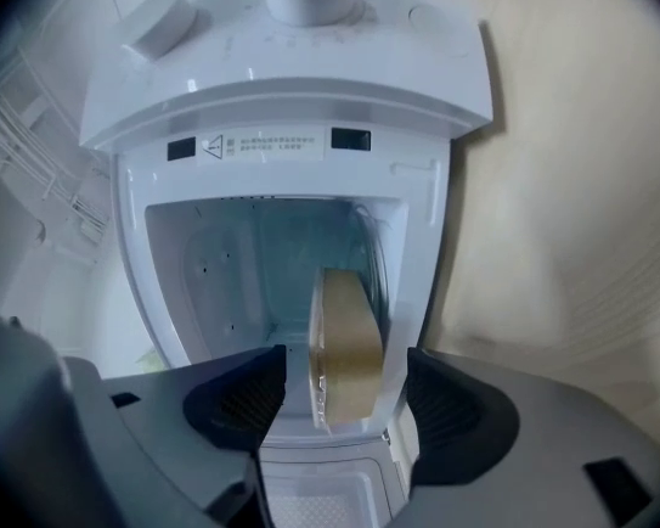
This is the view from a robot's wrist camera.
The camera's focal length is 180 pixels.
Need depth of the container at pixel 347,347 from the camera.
I'd estimate 11.3 centimeters.
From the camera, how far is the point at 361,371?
10.8 centimeters or so.
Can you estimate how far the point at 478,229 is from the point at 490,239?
Straight line: 1.3 centimeters.
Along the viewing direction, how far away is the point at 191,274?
It's 16.5 centimeters away.
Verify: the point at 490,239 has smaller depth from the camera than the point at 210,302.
yep
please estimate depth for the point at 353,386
Approximately 10.8 centimeters.
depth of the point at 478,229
It's roughly 10.2 centimeters from the lens.
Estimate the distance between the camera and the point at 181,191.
Its depth is about 9.6 centimeters.
